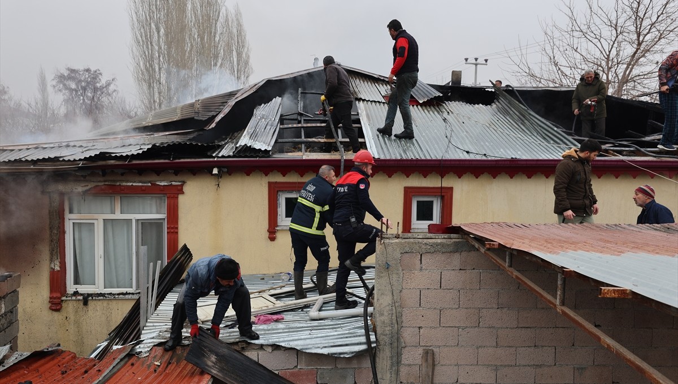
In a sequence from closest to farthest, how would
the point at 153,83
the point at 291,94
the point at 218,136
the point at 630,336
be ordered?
the point at 630,336, the point at 218,136, the point at 291,94, the point at 153,83

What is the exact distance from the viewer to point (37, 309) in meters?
8.04

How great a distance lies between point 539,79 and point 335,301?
20.2 metres

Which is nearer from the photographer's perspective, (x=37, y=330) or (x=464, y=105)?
(x=37, y=330)

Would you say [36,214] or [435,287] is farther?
[36,214]

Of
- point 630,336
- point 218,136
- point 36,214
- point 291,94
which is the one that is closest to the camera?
point 630,336

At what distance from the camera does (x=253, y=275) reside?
8.09m

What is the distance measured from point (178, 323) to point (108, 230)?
4.00 m

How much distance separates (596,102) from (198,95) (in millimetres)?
20669

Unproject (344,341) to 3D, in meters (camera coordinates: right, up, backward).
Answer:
(0.06, -1.60, -5.12)

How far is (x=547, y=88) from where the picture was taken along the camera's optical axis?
12172 mm

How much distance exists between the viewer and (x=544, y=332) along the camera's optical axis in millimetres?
5062

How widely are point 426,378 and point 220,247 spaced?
4.35 meters

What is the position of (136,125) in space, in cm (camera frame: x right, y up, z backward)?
(-473, 156, -1114)

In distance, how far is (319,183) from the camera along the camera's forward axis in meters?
5.98

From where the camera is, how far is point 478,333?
506 cm

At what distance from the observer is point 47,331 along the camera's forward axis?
316 inches

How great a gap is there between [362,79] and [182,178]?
5.90m

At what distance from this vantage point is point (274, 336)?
5.28 meters

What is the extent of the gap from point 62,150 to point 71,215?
3.59 feet

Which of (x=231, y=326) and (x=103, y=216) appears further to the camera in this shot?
(x=103, y=216)

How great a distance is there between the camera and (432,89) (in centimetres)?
1184

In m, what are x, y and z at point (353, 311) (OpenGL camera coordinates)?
(0.18, -1.41, -5.64)
